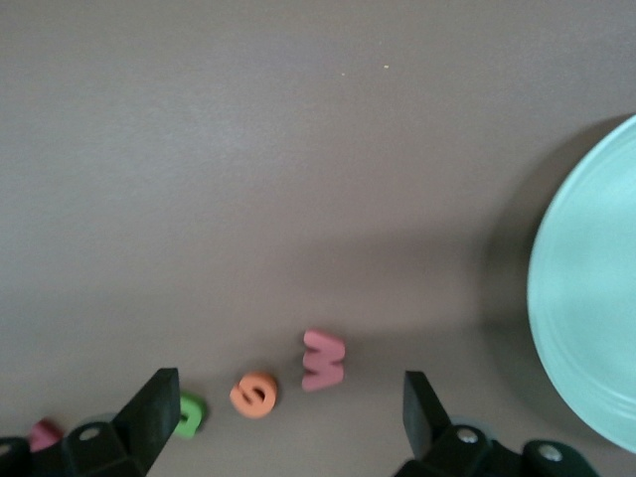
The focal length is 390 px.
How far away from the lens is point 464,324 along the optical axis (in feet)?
0.736

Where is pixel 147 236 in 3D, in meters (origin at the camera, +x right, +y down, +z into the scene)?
(-0.102, -0.002, 0.226)

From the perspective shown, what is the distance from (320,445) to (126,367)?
0.130 meters

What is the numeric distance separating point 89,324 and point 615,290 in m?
0.310

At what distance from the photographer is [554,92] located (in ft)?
0.677

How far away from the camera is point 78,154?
22.2 centimetres

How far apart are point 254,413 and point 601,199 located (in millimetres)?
232

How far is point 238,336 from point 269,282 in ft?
0.128

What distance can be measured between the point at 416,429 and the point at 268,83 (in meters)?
0.183

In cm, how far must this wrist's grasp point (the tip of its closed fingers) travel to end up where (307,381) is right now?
6.9

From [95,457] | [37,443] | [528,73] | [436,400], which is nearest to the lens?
[95,457]

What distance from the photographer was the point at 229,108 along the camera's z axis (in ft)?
0.707

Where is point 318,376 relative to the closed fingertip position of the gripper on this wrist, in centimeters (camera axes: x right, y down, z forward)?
(1.0, 2.1, 6.4)

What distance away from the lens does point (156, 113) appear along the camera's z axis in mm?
217

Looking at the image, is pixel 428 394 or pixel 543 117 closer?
pixel 428 394

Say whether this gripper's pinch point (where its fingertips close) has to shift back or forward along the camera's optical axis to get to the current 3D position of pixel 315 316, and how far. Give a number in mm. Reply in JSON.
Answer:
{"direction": "forward", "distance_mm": 64}

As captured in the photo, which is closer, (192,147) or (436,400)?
(436,400)

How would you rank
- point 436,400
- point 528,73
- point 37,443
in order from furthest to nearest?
1. point 37,443
2. point 528,73
3. point 436,400

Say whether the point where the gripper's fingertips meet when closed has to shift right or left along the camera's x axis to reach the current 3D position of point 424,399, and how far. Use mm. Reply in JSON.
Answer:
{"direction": "right", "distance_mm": 45}

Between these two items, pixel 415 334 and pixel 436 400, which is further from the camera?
pixel 415 334

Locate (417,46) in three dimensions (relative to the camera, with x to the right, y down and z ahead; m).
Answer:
(0.053, -0.105, 0.207)

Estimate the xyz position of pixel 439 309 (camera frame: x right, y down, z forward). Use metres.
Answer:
(0.070, 0.041, 0.224)

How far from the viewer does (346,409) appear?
9.24 inches

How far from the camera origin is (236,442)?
241mm

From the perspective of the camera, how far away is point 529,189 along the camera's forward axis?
0.699ft

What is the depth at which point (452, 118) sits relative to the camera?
8.30 inches

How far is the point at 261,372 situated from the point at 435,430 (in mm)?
142
